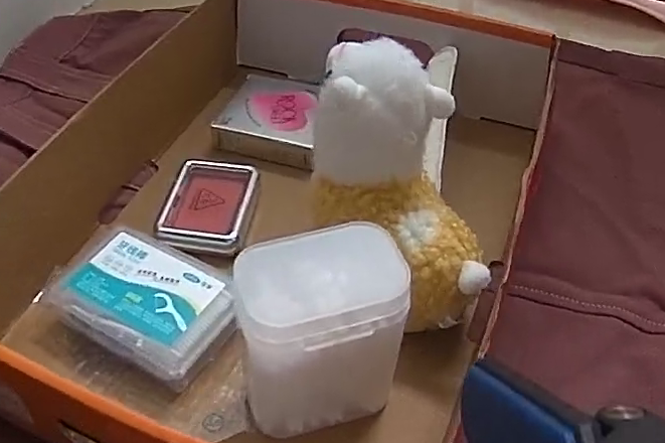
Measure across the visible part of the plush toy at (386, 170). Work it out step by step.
Real size ~ 13.5 cm
Edges: (359, 43), (420, 329)
Apparent size = sqrt((420 - 359)**2 + (329 - 43)**2) = 292 px
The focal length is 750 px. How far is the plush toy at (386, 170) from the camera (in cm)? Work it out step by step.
Depth = focal length * real size / apparent size = 750 * 13.5 / 292 = 34.7 cm
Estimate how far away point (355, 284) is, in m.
0.28
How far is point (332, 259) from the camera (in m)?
0.29
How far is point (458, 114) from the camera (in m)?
0.49
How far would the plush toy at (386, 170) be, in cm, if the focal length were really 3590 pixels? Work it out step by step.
Depth = focal length * real size / apparent size = 3590 * 13.5 / 292 = 166.0 cm
